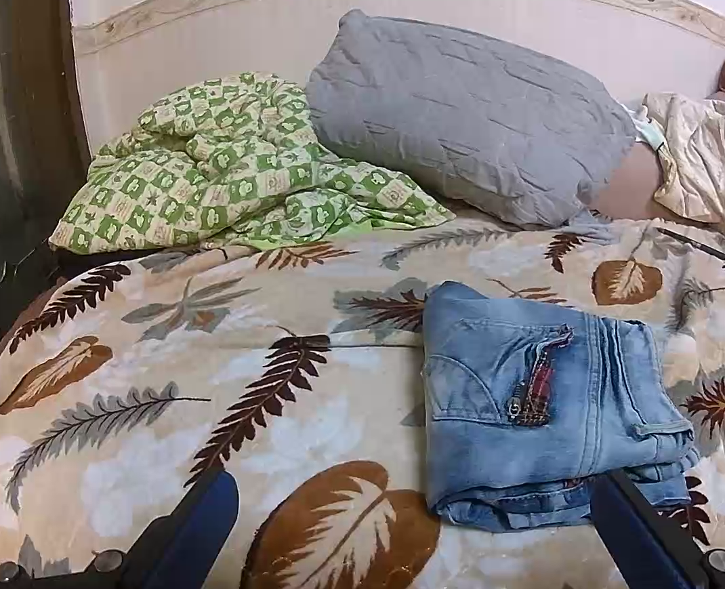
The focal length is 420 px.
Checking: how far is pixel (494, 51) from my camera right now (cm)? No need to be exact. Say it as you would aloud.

Sixty-seven centimetres

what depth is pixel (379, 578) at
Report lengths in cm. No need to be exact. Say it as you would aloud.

Twenty-three centimetres

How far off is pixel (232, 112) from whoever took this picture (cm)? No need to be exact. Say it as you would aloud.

Seventy-one centimetres

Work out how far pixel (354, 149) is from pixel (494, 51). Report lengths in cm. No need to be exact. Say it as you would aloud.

Thirty-three centimetres

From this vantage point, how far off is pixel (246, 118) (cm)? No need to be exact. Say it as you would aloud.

Seventy centimetres

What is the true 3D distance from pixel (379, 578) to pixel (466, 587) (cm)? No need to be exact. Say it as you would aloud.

Six centimetres

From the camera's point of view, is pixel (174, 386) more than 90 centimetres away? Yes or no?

No

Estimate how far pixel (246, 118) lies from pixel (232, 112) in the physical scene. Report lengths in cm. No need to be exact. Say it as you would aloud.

Four centimetres

